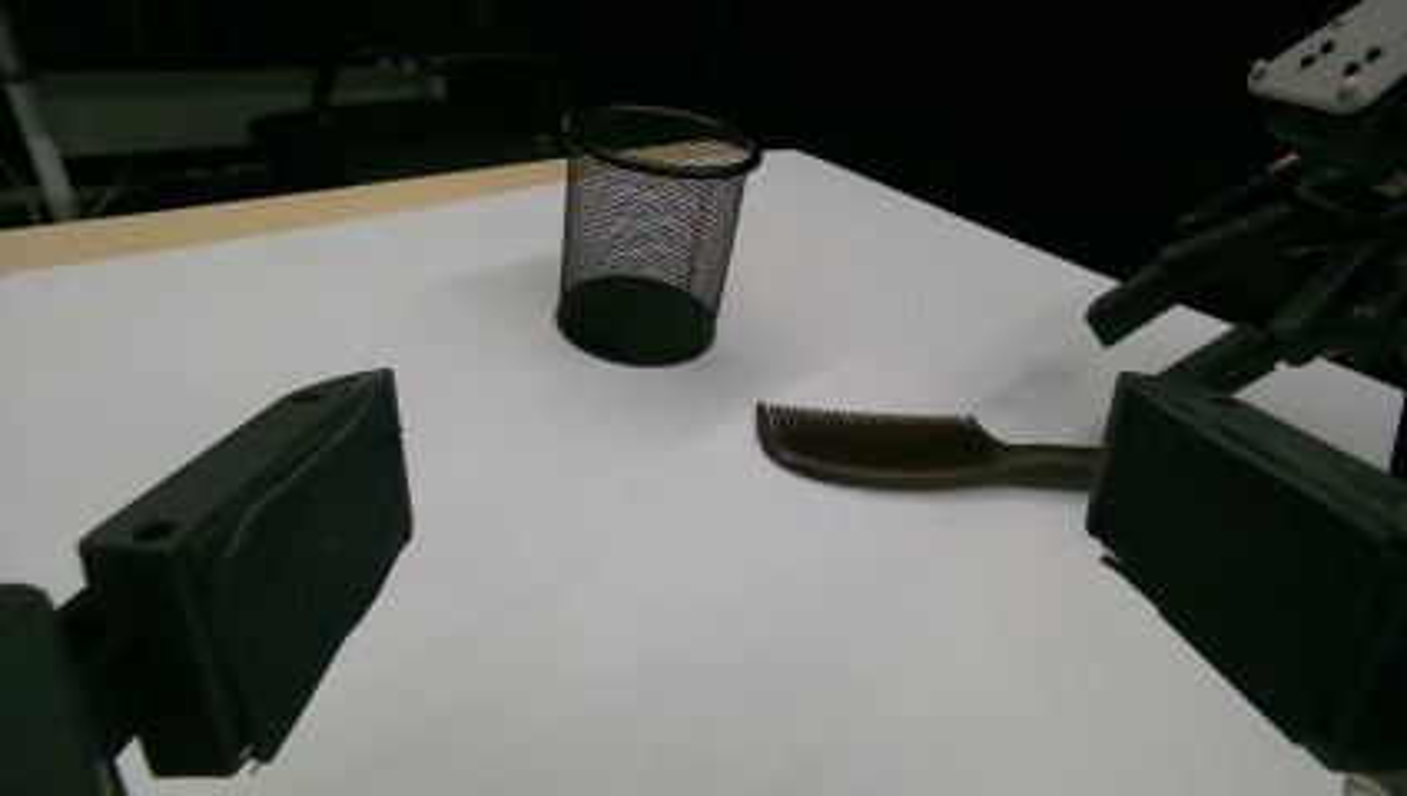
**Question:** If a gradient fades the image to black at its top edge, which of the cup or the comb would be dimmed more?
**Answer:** The cup.

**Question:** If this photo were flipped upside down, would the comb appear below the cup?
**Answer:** No.

